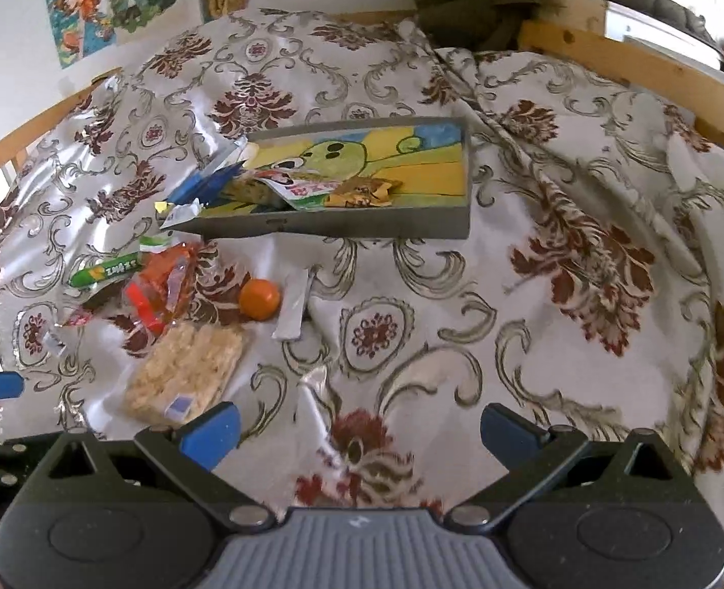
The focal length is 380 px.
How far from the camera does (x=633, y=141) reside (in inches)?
12.00

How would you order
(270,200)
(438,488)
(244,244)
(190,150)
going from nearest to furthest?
(438,488) < (244,244) < (270,200) < (190,150)

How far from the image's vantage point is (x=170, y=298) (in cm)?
32.3

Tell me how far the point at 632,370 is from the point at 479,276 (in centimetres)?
14.6

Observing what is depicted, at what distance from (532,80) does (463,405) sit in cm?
52.2

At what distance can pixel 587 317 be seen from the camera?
0.250 metres

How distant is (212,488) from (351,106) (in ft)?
2.186

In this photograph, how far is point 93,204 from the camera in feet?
1.536

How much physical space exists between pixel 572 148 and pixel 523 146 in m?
0.083

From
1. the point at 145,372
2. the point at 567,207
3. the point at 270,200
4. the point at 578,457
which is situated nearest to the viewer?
the point at 578,457

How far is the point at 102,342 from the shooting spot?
0.276 metres

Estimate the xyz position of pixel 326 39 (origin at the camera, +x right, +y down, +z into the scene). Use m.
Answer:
(-0.072, -0.533, 0.655)

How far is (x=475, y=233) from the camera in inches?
13.19

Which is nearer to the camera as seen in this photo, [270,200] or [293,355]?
[293,355]

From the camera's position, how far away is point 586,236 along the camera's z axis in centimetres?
28.1

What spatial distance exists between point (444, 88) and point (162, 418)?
2.089 feet

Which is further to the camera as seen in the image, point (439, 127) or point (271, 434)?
point (439, 127)

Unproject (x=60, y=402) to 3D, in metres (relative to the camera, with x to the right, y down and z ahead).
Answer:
(-0.239, 0.081, 0.218)

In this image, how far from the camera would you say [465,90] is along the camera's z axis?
582 mm

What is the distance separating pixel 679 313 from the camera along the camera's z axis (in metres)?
0.228

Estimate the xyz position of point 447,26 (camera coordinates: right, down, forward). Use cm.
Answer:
(19.4, -61.7, 68.9)

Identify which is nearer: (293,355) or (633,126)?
(293,355)

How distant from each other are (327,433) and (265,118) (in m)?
0.586
